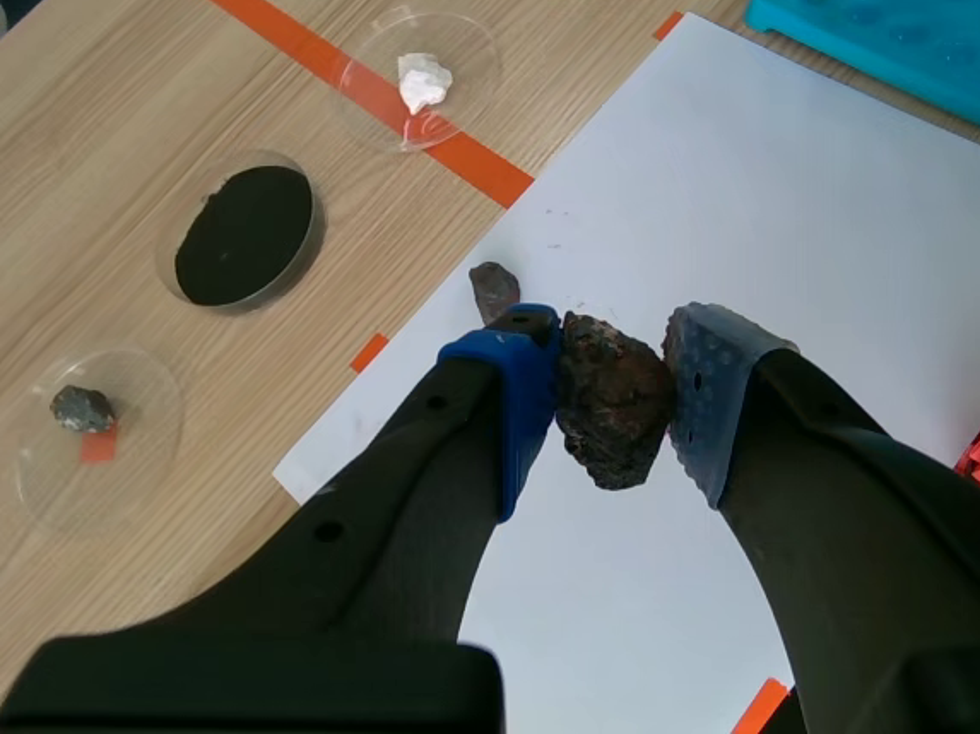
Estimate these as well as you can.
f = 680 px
Input: Tell me the actual length of the brown-black mineral at [614, 406]. Measure in centimeters. Return JSON.
Output: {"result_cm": 3.7}
Input: Hey, how wide's the brown-black mineral at [614, 406], in centimeters? Return JSON.
Output: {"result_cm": 2.5}
